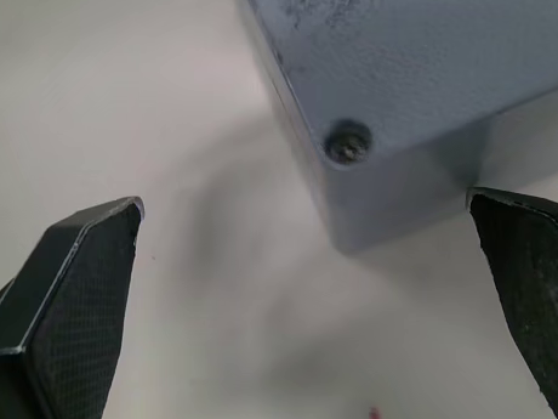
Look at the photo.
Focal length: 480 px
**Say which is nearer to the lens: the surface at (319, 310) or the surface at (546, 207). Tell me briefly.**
Closer: the surface at (546, 207)

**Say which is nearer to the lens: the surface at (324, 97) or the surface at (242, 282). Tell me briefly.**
Closer: the surface at (324, 97)

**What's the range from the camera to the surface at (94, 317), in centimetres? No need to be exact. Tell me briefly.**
Estimated at 7 cm.

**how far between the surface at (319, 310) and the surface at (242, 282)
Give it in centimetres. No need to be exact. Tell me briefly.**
Somewhere around 2 cm.

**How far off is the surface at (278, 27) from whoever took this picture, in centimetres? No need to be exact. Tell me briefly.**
The depth is 8 cm.

